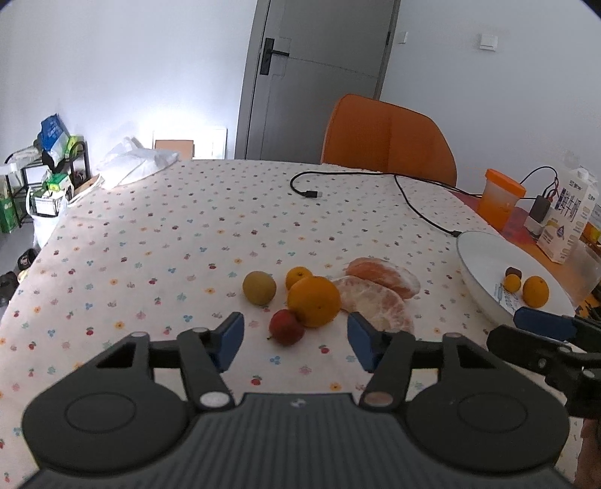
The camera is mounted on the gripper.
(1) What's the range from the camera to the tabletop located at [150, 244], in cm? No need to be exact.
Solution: Around 25 cm.
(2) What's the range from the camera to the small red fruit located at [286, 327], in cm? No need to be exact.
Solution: Around 18 cm.
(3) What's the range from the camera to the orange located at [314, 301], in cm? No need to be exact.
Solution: Around 19 cm.
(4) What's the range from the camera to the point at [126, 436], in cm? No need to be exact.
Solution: Around 4 cm.
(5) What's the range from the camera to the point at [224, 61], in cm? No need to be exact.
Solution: Around 128 cm.
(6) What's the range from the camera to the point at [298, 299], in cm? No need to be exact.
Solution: Around 19 cm.
